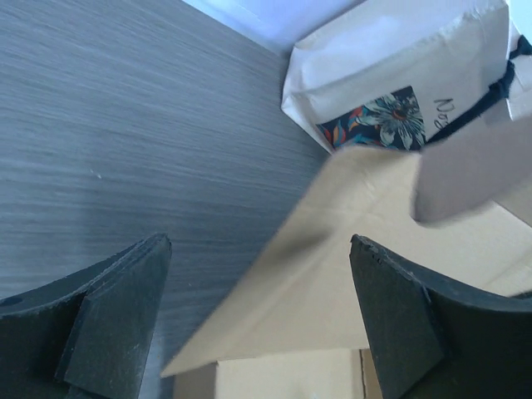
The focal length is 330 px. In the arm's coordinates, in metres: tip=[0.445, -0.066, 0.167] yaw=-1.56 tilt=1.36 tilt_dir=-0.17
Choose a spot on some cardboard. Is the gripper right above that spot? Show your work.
Cardboard: at (291, 317)
Where the gripper would land: (259, 241)
Offset right in the image ≈ 0.068 m
Offset up in the image ≈ -0.027 m
Image right, in the arm's axes = (cos(yaw), sin(yaw)) = (cos(-1.56), sin(-1.56)) = (0.011, -1.000)
Image up, in the arm's axes = (-sin(yaw), cos(yaw)) = (1.000, 0.011)
Move = offset right × image right + offset up × image up = 0.068 × (0.011, -1.000) + (-0.027) × (1.000, 0.011) = (-0.026, -0.068) m
New position = tip + move = (0.445, -0.066) + (-0.026, -0.068) = (0.419, -0.134) m
Distance to move = √((-0.026)² + (-0.068)²) = 0.073 m
Lined up (within 0.02 m)? 0.073 ≥ 0.02, so no
